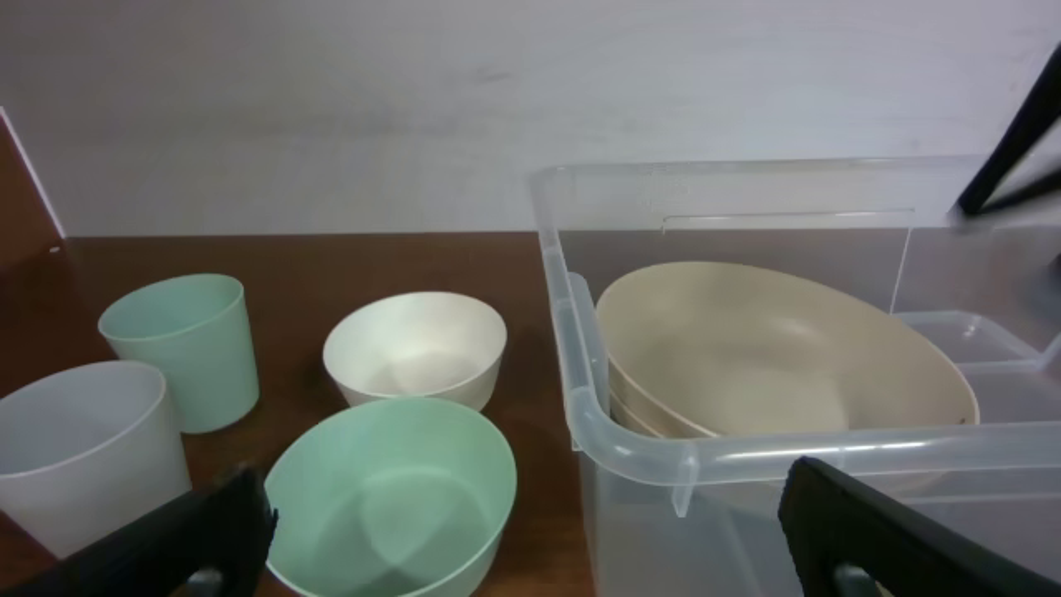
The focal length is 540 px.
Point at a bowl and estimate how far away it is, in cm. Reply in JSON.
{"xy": [418, 345], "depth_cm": 40.4}
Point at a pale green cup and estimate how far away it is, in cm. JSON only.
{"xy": [392, 483], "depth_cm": 30.6}
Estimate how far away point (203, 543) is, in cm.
7.6
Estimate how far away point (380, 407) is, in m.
0.30
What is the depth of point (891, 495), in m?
0.17
